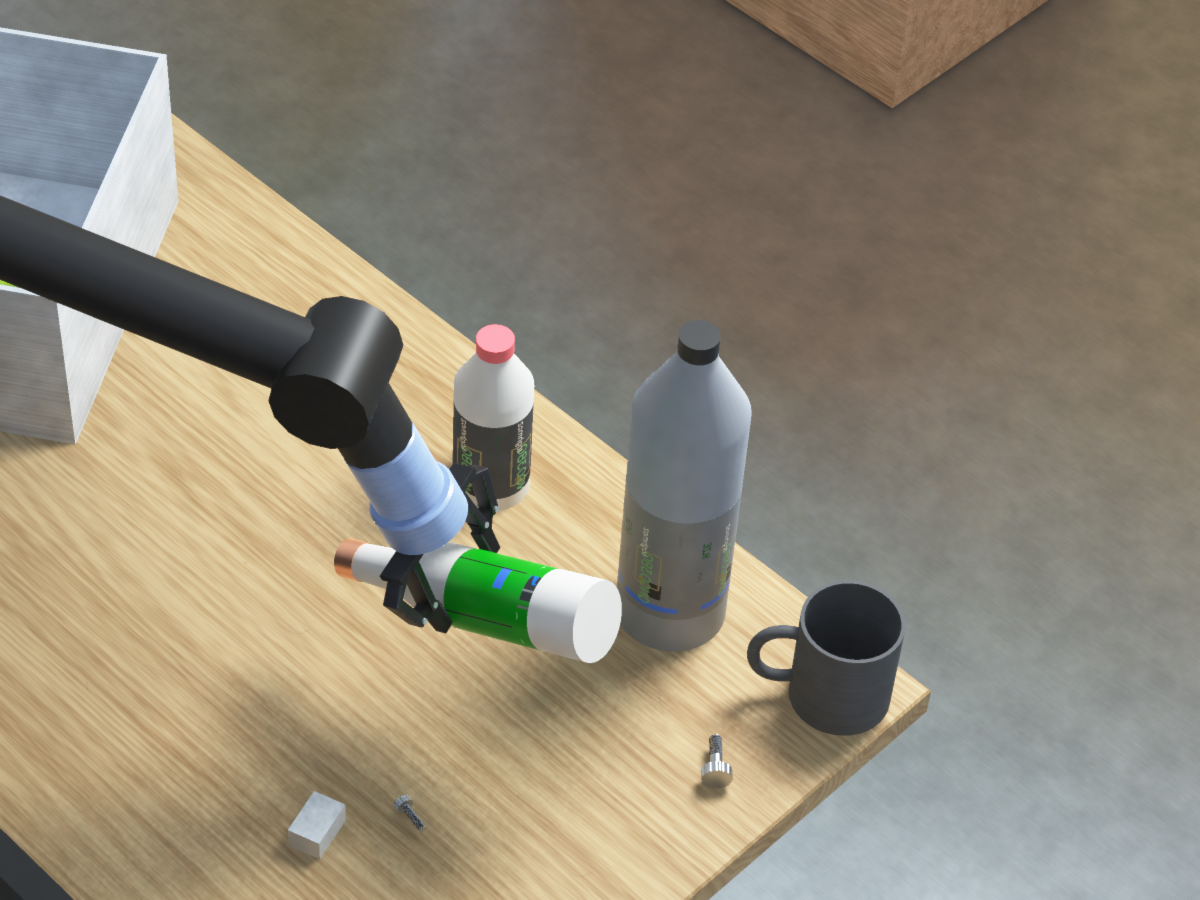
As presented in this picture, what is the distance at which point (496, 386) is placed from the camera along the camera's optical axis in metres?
2.238

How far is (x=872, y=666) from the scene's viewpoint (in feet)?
7.015

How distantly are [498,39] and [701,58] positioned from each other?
0.891ft

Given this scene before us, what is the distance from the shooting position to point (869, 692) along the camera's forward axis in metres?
2.163

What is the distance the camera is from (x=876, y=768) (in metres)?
3.052

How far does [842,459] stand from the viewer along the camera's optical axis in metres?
3.345

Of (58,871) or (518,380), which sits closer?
(58,871)

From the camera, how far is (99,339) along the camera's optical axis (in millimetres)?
2377

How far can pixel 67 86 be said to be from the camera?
2.474m

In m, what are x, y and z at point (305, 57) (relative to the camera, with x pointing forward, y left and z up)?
(3.775, 0.388, 0.517)

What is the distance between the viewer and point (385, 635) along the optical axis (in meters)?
2.243

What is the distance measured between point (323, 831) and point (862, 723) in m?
0.420

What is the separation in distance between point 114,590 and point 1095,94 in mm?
1950

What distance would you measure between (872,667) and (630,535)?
20.8 cm

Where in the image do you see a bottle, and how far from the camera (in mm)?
(682, 495), 2107 mm

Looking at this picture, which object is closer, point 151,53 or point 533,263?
point 151,53

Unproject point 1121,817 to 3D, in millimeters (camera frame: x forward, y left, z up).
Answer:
(3025, -550, -388)

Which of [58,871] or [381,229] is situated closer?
[58,871]
